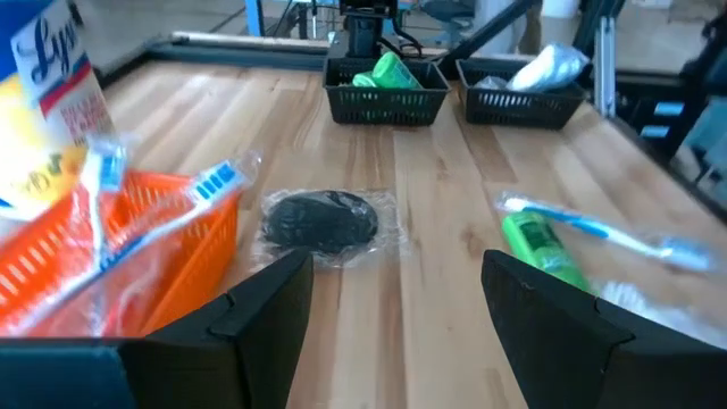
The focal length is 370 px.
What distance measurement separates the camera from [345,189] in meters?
0.366

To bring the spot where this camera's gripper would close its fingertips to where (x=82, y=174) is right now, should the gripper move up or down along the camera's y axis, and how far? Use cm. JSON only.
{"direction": "up", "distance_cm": 4.2}

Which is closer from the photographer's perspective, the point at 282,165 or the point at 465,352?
the point at 465,352

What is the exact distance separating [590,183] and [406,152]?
0.669ft

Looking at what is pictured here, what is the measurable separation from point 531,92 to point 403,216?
0.259m

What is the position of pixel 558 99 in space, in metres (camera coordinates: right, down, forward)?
(0.243, -0.136, 0.462)

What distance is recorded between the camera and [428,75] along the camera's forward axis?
0.536 m

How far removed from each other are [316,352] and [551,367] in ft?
0.587

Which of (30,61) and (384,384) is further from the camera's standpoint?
(30,61)

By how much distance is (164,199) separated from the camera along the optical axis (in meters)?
0.238

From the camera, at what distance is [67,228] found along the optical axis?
0.234m

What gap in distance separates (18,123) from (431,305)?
1.040 feet

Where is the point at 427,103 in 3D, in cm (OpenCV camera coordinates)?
(7.7, -12.8, 45.5)

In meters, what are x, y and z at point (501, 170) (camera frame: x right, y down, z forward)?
(0.151, -0.040, 0.408)

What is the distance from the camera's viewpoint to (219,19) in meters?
3.673

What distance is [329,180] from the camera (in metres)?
0.376

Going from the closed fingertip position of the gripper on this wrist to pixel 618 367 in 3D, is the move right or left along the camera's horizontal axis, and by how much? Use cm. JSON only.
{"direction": "right", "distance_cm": 3.0}

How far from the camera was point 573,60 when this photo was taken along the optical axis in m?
0.474

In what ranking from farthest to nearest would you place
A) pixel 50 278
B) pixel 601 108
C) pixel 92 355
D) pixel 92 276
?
pixel 601 108 > pixel 50 278 > pixel 92 276 > pixel 92 355

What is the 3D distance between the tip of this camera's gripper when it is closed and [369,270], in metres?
0.177

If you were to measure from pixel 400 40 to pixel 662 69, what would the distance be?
19.36 inches

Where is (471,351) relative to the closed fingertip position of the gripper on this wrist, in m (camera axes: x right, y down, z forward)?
(0.058, 0.073, 0.125)

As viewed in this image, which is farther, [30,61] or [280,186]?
[280,186]

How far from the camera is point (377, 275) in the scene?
0.921ft

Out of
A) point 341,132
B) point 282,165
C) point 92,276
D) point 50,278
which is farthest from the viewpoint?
point 341,132

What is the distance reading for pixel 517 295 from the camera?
8.6 centimetres

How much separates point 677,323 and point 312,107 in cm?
44.4
